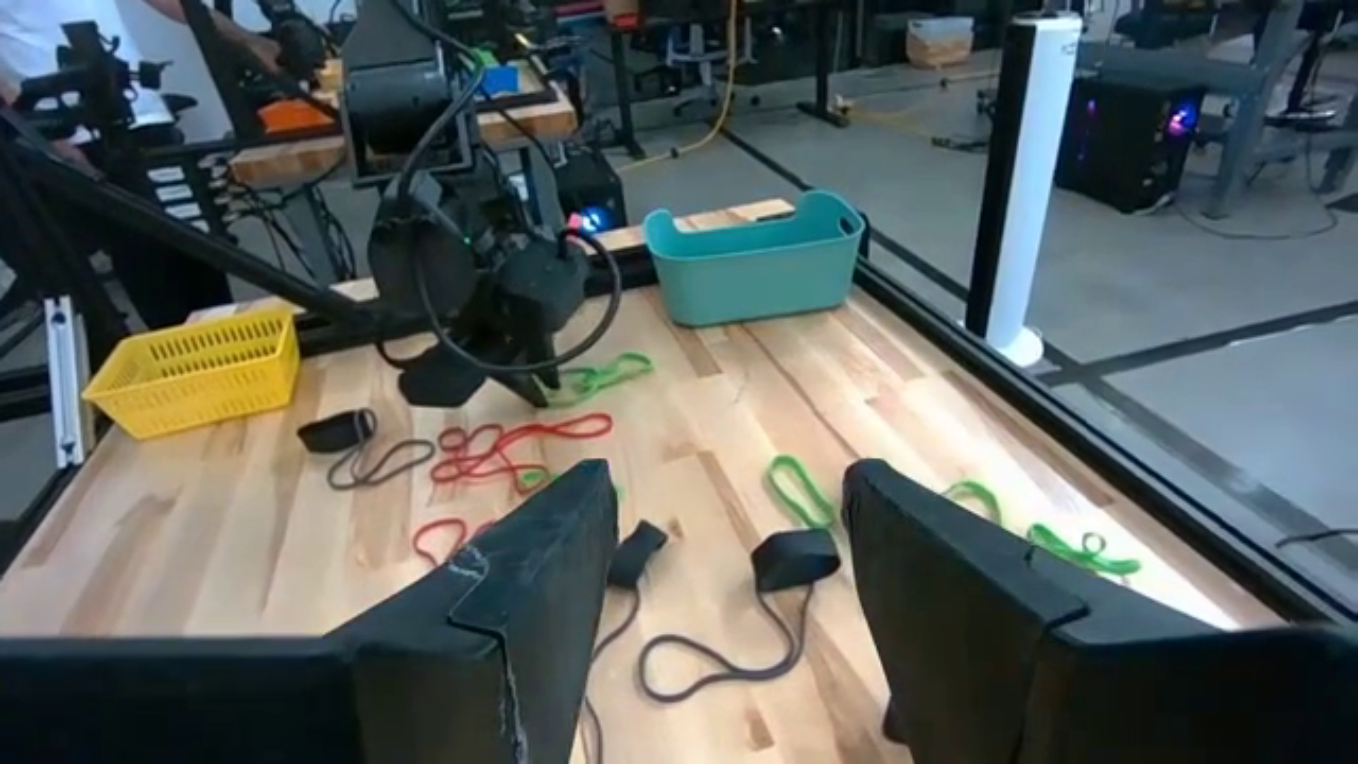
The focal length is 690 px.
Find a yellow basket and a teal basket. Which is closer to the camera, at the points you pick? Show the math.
Yellow basket: pixel (196, 374), depth ≈ 56.6 cm
Teal basket: pixel (760, 268), depth ≈ 62.6 cm
Depths: 56.6 < 62.6
Closer: yellow basket
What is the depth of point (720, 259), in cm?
61.3
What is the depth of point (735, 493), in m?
0.467
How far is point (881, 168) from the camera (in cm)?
319.0
